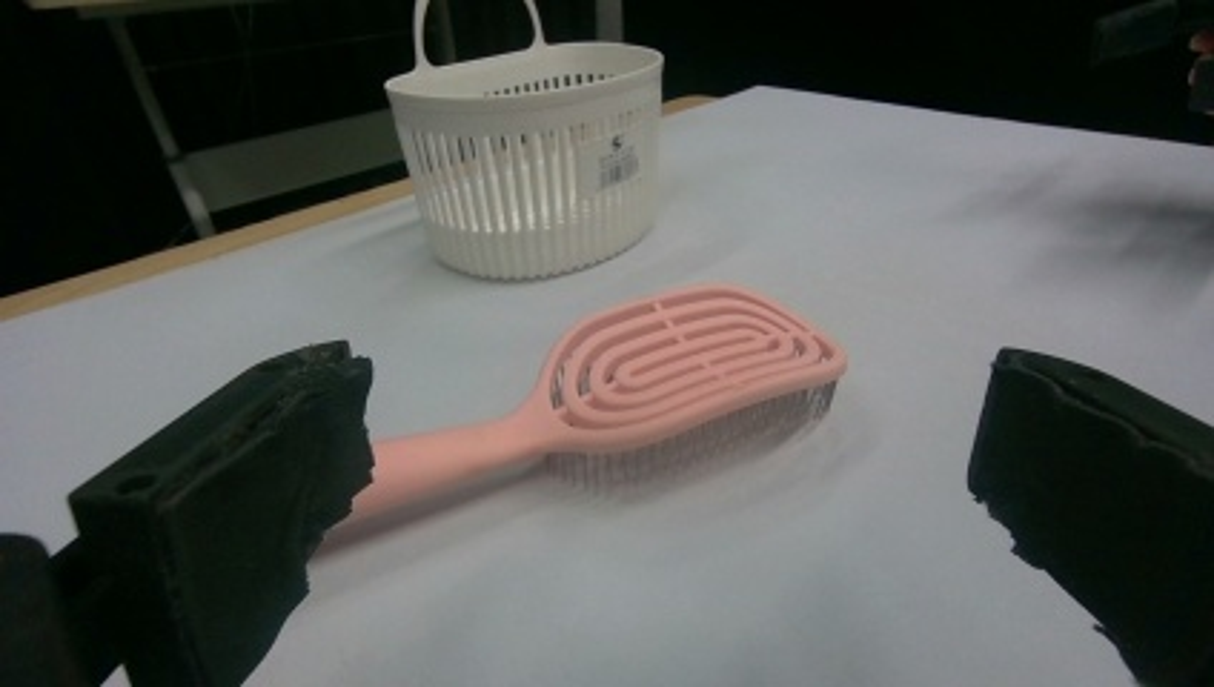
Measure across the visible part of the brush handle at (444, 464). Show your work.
True size ≈ 1.9 cm
Opposite edges: (434, 434), (453, 488)
Apparent size = √((453 − 434)² + (488 − 434)²) = 57 px
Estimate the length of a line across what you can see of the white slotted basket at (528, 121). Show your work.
True size ≈ 14.1 cm
Opposite edges: (400, 134), (657, 146)
Apparent size = √((657 − 400)² + (146 − 134)²) = 257 px
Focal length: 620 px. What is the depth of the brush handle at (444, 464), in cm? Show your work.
Distance from the camera = focal length × true size ÷ apparent size = 620 × 1.9 ÷ 57 = 20.7 cm
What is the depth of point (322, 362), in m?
0.082
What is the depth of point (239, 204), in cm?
160.3
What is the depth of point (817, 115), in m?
0.613
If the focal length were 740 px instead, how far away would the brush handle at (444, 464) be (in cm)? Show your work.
Distance from the camera = focal length × true size ÷ apparent size = 740 × 1.9 ÷ 57 = 24.7 cm
